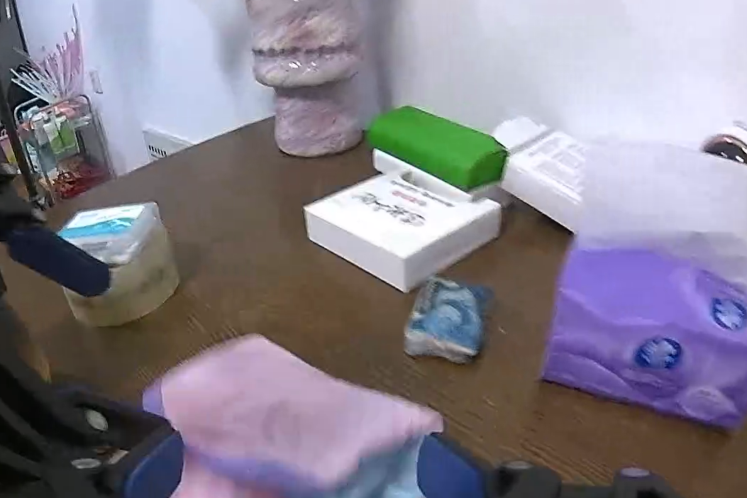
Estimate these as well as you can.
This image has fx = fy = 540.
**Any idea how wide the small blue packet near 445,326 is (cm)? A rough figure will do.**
Somewhere near 5 centimetres.

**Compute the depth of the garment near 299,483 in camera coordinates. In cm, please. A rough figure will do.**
20 centimetres.

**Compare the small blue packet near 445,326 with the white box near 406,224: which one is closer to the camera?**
The small blue packet is closer.

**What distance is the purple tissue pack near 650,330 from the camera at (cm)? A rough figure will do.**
About 22 centimetres from the camera.

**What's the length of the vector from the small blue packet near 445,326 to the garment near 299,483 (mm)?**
Estimated: 153 millimetres.

